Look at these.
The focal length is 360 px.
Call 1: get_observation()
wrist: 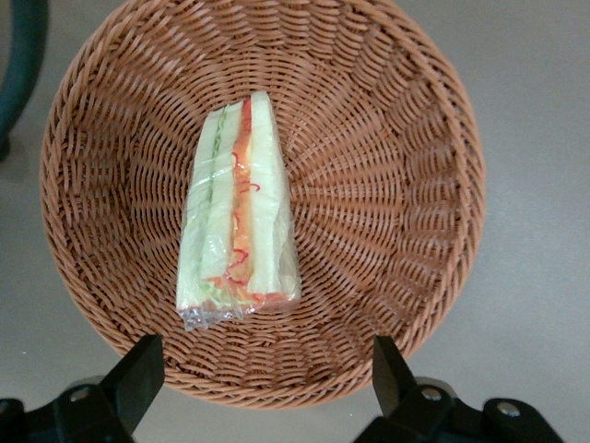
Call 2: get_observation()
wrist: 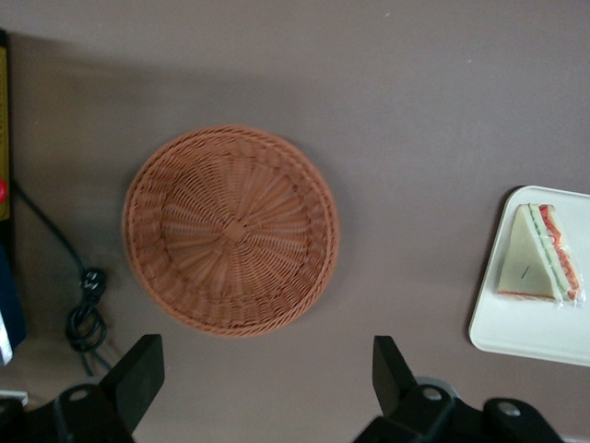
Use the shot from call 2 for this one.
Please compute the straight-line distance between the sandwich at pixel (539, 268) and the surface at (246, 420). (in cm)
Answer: I get 51.3 centimeters.
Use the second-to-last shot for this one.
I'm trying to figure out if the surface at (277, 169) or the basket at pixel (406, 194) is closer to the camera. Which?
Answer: The surface at (277, 169).
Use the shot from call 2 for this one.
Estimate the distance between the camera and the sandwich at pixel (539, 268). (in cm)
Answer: Approximately 47.4 centimeters.
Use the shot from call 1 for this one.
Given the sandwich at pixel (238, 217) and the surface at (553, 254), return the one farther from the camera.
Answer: I think the surface at (553, 254).
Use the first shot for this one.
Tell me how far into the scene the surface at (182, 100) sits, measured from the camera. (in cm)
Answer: Estimated at 26.7 centimeters.
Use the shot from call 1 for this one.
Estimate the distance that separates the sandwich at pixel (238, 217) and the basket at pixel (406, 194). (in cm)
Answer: Looks like 14.0 centimeters.
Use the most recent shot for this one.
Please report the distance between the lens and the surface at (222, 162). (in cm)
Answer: The depth is 50.2 centimeters.
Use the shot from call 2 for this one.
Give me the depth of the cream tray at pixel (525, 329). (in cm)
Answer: Its depth is about 56.2 centimeters.
